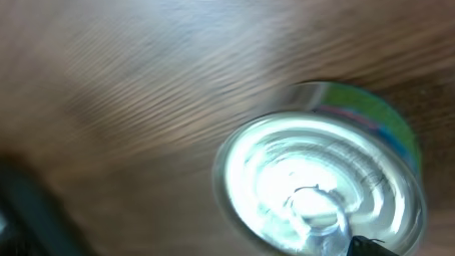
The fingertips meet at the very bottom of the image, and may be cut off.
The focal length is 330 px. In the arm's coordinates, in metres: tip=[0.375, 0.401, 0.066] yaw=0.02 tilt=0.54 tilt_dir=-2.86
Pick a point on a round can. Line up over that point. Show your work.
Round can: at (318, 170)
Where the gripper would land: (246, 167)
Offset right in the image ~ 0.026 m
Offset up in the image ~ 0.008 m
Image right, in the arm's axes = (cos(yaw), sin(yaw)) = (cos(0.02), sin(0.02)) = (1.000, 0.020)
Image up, in the arm's axes = (-sin(yaw), cos(yaw)) = (-0.020, 1.000)
Move = offset right * image right + offset up * image up = 0.026 * (1.000, 0.020) + 0.008 * (-0.020, 1.000) = (0.026, 0.009) m
Goal = tip + move = (0.375, 0.401) + (0.026, 0.009) = (0.401, 0.410) m
Distance to move = sqrt(0.026**2 + 0.009**2) = 0.028 m
Lined up to begin with (within 0.02 m)? 0.028 >= 0.02, so no
